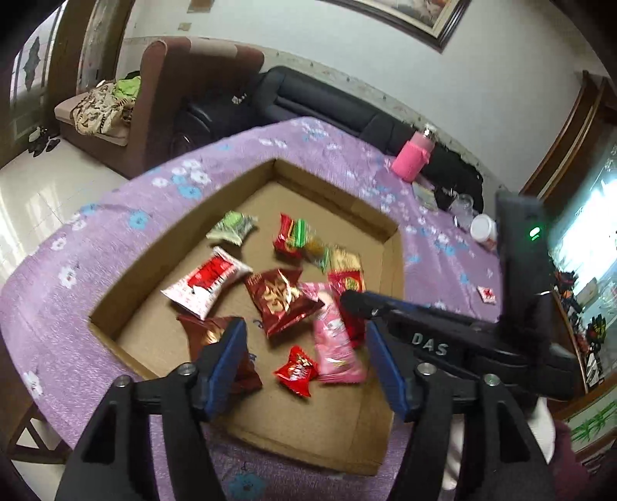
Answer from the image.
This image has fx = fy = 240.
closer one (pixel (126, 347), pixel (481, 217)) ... pixel (126, 347)
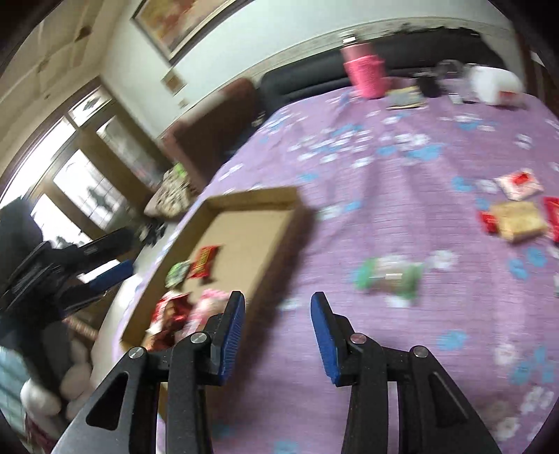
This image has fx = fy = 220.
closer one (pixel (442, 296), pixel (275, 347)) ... pixel (442, 296)
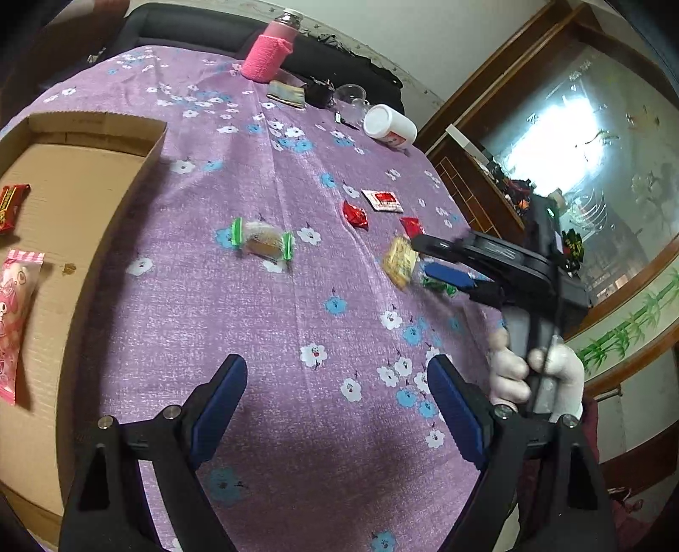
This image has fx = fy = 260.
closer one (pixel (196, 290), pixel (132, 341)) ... pixel (132, 341)
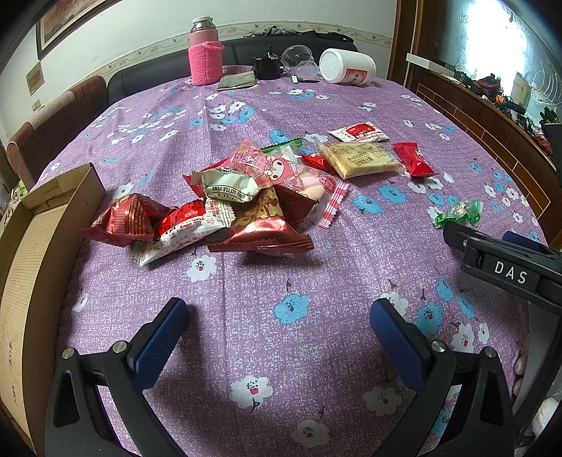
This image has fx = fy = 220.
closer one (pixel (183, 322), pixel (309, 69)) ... pixel (183, 322)
